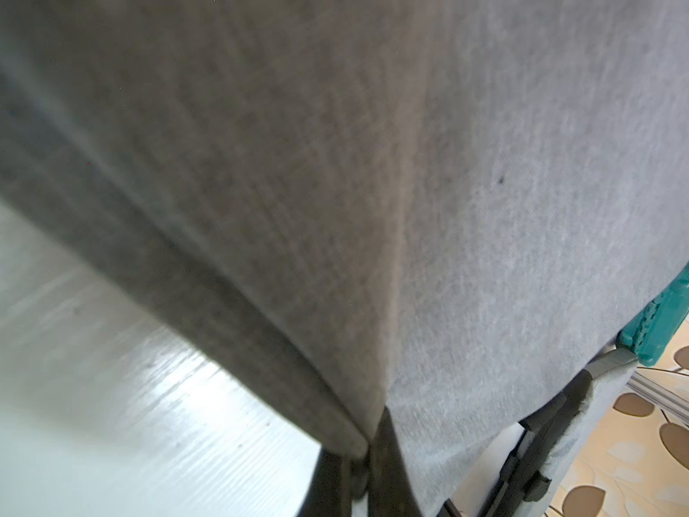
Q: Is the point at (135, 407) less than 7 inches out from the lens?
A: yes
Q: How long would a straight line from the point at (178, 390) to the point at (549, 312) be? [inches] Leave out the unit.
A: 5.8
Q: For the log: distance between the point at (653, 197) and the point at (135, 407)? [inches] Leave out the unit.
A: 8.5
Q: How far from the camera would you say the point at (615, 250) is? [inches] Leave out the unit.
A: 5.1
